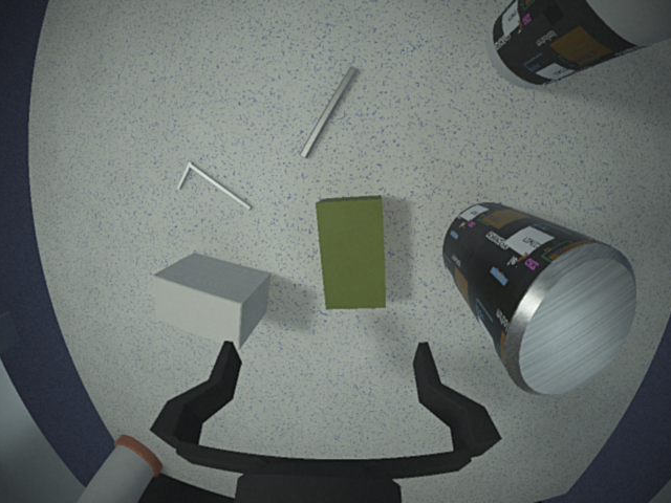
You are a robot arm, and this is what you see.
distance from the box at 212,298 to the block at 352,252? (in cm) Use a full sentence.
The box at 212,298 and the block at 352,252 are 9.0 centimeters apart.
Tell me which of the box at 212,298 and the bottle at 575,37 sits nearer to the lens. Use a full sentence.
Measured from the camera, the closer of the box at 212,298 and the bottle at 575,37 is the bottle.
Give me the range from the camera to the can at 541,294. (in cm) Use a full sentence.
The can at 541,294 sits 8.1 centimeters from the camera.
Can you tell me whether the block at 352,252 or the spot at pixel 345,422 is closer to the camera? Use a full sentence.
From the camera's viewpoint, the closer of the block at 352,252 and the spot at pixel 345,422 is the block at 352,252.
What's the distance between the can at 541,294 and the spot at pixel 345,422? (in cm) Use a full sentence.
The estimated distance from the spot at pixel 345,422 to the can at 541,294 is 24.0 centimeters.
